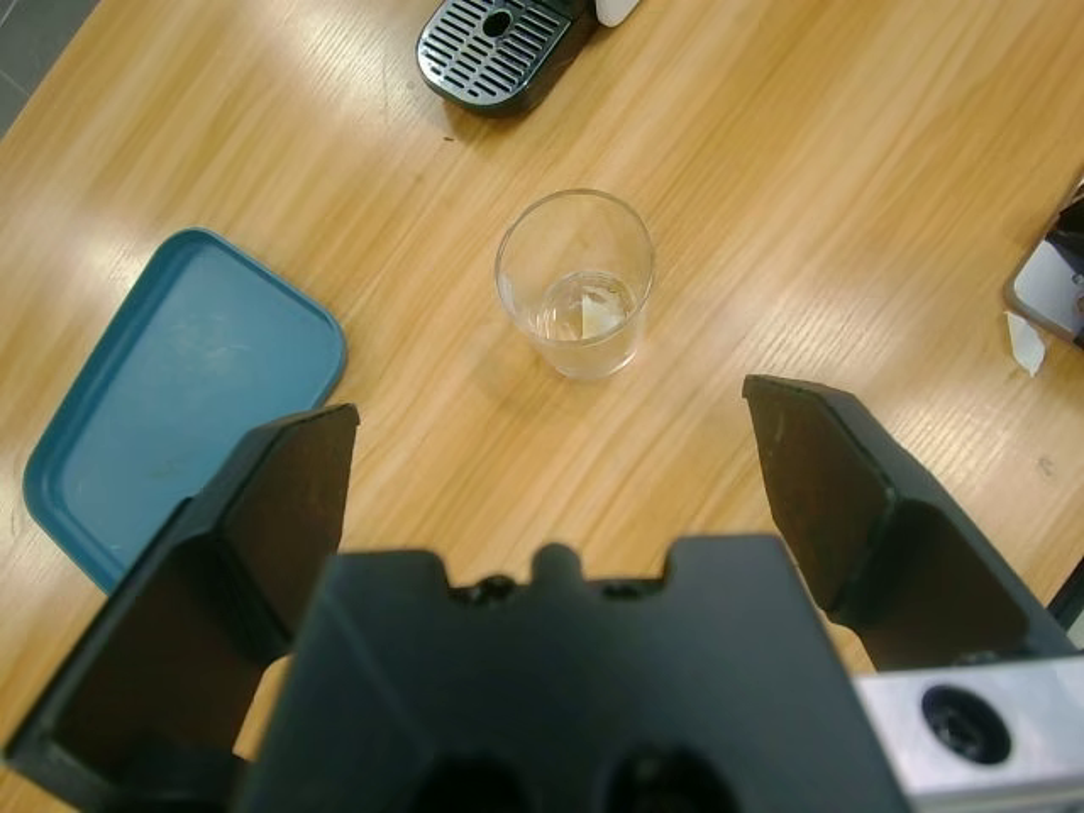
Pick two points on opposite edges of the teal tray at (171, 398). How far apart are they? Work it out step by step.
True span ≈ 24.7 cm
Edge pixels: (41, 525), (285, 281)
Span in the image = √((285 − 41)² + (525 − 281)²) = 345 px
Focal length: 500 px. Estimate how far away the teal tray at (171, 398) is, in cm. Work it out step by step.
Depth = focal length × true span ÷ span in the image = 500 × 24.7 ÷ 345 = 35.8 cm
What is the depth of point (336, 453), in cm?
10.9
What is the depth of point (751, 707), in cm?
4.2
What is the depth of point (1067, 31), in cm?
27.1
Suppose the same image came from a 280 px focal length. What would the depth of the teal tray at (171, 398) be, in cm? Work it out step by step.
Depth = focal length × true span ÷ span in the image = 280 × 24.7 ÷ 345 = 20.0 cm
